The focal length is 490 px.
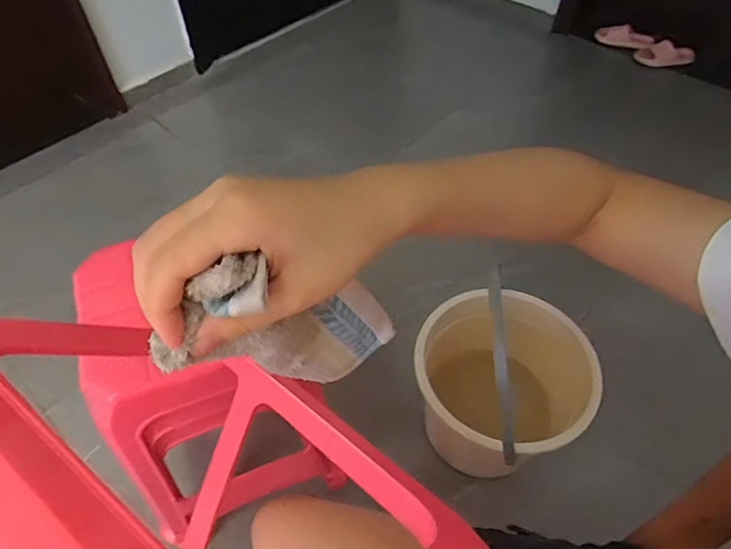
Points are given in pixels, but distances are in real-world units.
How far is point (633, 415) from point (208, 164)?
5.832 ft

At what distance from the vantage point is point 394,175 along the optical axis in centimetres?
25.5

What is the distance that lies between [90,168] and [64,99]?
1.364ft

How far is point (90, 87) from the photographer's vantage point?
1704 mm

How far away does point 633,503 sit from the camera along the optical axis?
107.9 cm

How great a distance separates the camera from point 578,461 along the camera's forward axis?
1.114 meters

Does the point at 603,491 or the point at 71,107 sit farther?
the point at 71,107

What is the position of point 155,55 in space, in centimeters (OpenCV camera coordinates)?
(-76.8, -80.1, 179.6)

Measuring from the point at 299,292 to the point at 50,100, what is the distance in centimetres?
199.5

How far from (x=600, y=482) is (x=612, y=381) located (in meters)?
0.228

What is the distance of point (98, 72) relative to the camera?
1.653m

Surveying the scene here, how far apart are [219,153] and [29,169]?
72.5 cm

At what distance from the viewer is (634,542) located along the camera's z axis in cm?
49.8

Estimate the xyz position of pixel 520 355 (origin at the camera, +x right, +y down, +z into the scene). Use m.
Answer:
(0.334, 0.174, 1.058)

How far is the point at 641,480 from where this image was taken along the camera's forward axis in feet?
3.555

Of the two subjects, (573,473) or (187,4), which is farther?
(187,4)

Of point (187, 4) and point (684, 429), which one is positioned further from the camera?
point (187, 4)

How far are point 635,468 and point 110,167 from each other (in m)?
1.689

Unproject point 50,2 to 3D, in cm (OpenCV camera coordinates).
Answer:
(-95.3, -82.2, 148.6)

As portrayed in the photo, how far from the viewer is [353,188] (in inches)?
9.47

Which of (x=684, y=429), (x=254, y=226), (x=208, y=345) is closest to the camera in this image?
(x=254, y=226)

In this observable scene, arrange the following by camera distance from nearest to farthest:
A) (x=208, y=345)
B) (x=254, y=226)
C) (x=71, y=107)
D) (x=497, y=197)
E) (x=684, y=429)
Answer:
(x=254, y=226) < (x=208, y=345) < (x=497, y=197) < (x=684, y=429) < (x=71, y=107)

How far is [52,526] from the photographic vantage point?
0.680 ft
